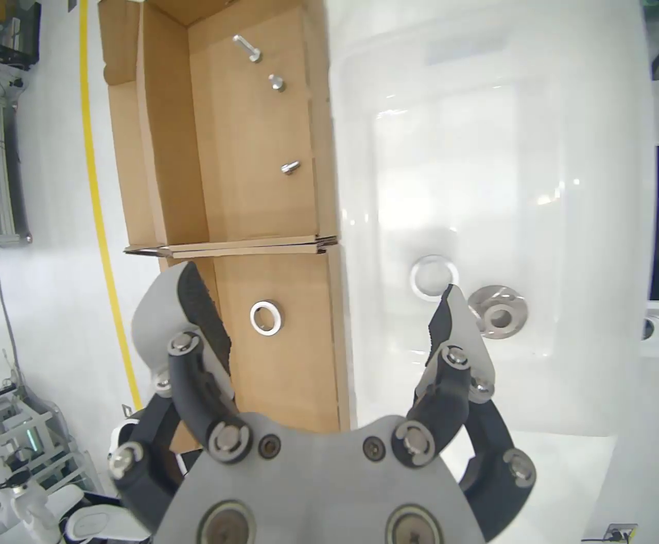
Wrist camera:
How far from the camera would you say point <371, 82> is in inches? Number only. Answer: 10.0
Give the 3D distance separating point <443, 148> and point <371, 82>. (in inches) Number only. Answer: 4.1
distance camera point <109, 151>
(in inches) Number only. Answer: 56.8
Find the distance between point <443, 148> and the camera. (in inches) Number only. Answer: 9.6
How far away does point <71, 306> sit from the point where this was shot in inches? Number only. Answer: 75.6
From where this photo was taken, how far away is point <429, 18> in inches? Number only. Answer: 8.8
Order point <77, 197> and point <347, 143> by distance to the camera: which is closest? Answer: point <347, 143>
